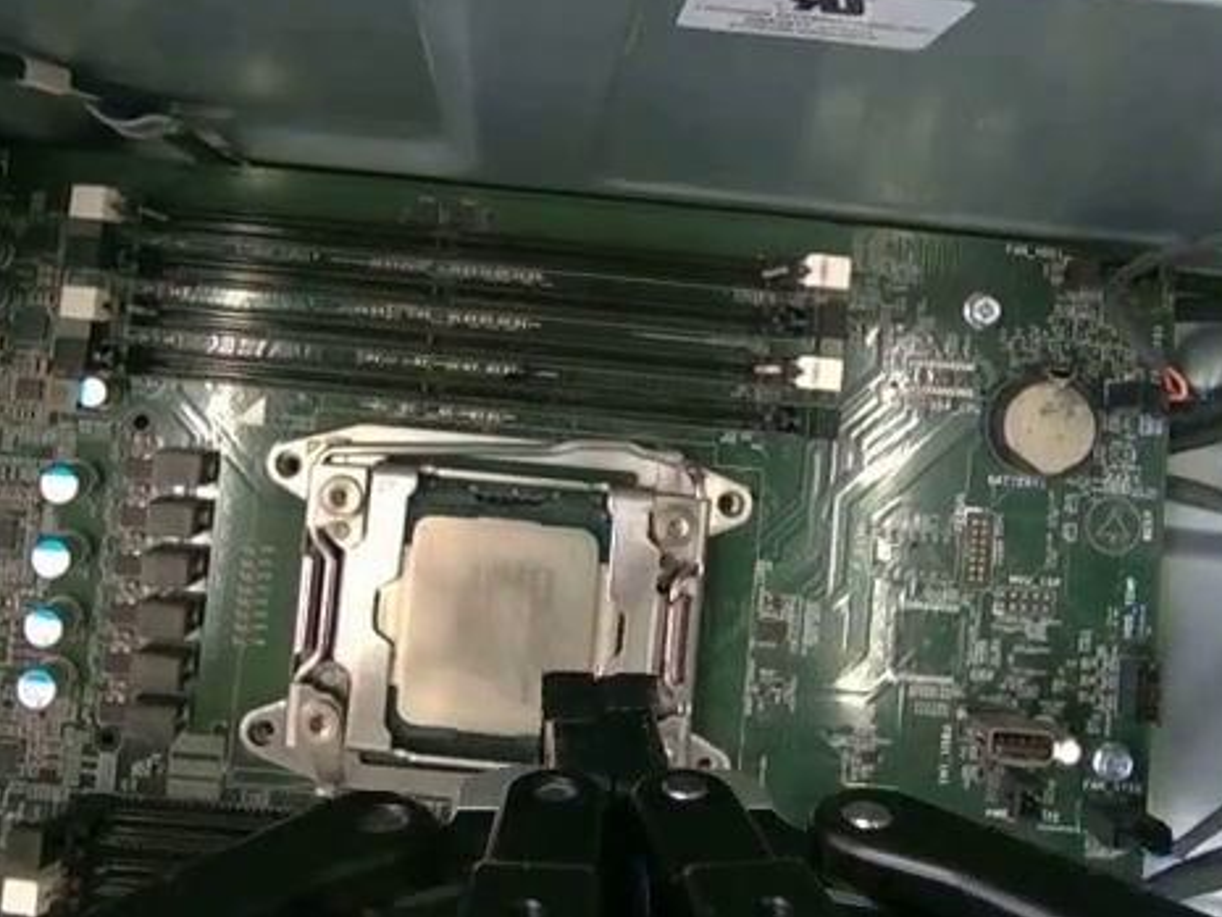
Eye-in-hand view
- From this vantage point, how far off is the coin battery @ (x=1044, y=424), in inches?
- 8.7 in
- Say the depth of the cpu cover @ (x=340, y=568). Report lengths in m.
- 0.214 m
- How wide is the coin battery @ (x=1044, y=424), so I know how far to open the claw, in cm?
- 2.3 cm
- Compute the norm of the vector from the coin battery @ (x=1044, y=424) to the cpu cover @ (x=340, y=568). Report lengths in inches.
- 5.9 in
